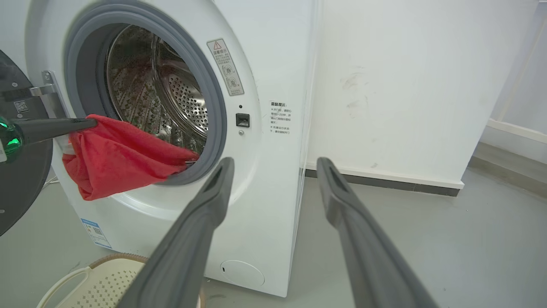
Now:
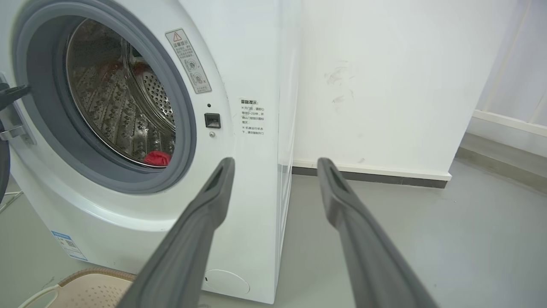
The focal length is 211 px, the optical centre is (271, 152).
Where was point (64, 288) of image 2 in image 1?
[94, 270]
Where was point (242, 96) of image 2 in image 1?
[272, 98]
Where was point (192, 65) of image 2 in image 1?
[228, 70]
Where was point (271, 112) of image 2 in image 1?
[297, 114]
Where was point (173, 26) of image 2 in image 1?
[214, 36]
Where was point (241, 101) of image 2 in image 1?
[271, 103]
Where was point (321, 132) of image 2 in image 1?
[334, 136]
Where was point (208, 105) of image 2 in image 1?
[240, 106]
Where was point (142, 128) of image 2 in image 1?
[166, 126]
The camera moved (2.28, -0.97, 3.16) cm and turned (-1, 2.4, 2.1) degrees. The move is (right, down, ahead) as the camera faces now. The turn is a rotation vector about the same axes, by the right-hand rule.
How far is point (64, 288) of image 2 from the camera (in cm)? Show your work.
In image 1: (94, 270)
Lens distortion: too large to triangulate
Depth by eye ~ 40.7 cm
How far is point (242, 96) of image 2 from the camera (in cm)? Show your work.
In image 1: (272, 98)
Lens distortion: small
With the camera's turn undone = (272, 98) rotated by (1, -2.4, -2.1) degrees = (261, 94)
Disparity in x = 261 - 242 = 19 px
Pixels from centre = 261 - 271 = -10 px
Depth = (focal length * move right - pixels from centre * move ahead) / disparity = (211 * 2.28 - (-10) * 3.16) / 19 = (481.08 - (-31.6)) / 19 = 512.68 / 19 = 27.0 cm
